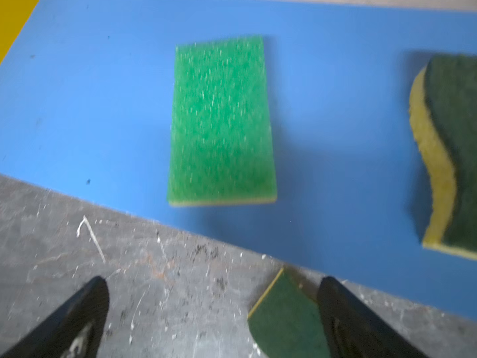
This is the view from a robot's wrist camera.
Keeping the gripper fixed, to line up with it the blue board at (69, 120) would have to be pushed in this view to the right.
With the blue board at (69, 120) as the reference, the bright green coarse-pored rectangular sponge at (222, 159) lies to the right in the picture.
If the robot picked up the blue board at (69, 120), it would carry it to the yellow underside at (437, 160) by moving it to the right in the frame.
